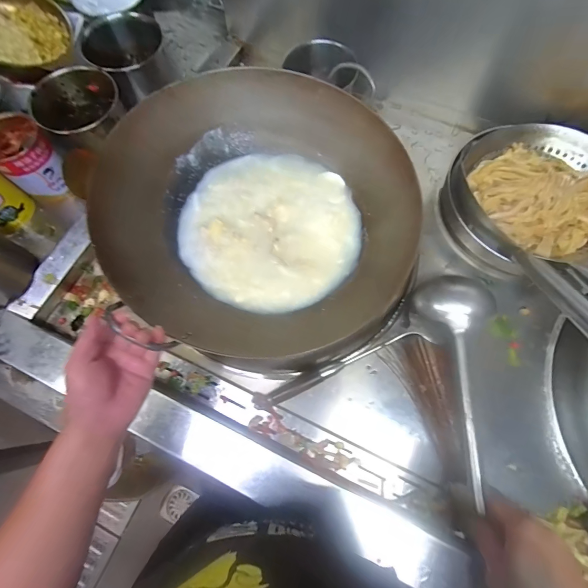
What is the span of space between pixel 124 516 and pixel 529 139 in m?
1.578

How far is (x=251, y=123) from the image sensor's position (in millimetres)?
593

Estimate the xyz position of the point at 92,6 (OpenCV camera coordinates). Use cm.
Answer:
(-39.3, -56.1, 62.8)

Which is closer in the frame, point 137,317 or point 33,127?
point 137,317

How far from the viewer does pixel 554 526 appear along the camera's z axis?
474mm

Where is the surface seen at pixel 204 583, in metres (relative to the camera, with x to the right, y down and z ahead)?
(-0.072, 0.231, 0.257)

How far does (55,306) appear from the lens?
0.599 meters

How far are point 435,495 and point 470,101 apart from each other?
836 millimetres

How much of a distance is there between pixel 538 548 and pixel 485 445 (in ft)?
0.756

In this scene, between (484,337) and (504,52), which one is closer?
(484,337)

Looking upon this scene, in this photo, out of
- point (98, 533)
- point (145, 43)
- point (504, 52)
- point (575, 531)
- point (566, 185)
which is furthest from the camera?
point (98, 533)

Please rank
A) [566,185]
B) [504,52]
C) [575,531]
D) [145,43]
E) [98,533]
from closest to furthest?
[575,531]
[566,185]
[145,43]
[504,52]
[98,533]

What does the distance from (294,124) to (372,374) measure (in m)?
0.473

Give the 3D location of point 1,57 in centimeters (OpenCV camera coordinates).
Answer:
(-54.2, -43.8, 59.7)

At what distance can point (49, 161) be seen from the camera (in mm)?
554

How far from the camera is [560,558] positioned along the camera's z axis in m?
0.314

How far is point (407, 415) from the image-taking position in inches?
20.88

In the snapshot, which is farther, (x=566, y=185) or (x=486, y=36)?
(x=486, y=36)

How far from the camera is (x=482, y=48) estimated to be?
28.42 inches

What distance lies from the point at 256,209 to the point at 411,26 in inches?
23.91

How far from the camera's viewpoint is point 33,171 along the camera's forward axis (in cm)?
54.5

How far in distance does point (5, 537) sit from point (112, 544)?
3.566 ft

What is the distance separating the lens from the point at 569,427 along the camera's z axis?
529 millimetres
